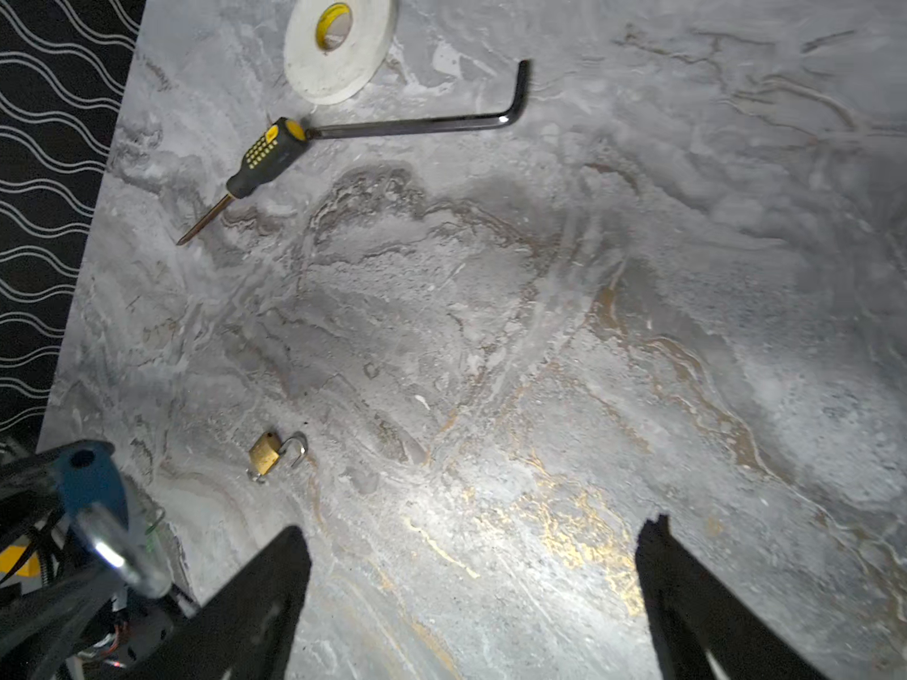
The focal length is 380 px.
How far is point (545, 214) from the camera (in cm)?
25.5
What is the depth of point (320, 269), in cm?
32.7
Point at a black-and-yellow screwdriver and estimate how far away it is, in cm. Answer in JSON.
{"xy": [281, 145], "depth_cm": 32.5}
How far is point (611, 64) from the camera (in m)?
0.246
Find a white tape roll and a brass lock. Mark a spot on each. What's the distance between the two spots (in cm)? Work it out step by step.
White tape roll: at (330, 69), depth ≈ 32.9 cm
Brass lock: at (270, 449), depth ≈ 31.8 cm
Gap across the image ≈ 30.8 cm
Depth gap = 32.9 − 31.8 = 1.1 cm
Distance = √(gap across the image² + depth gap²) = √(30.8² + 1.1²) = 30.8 cm
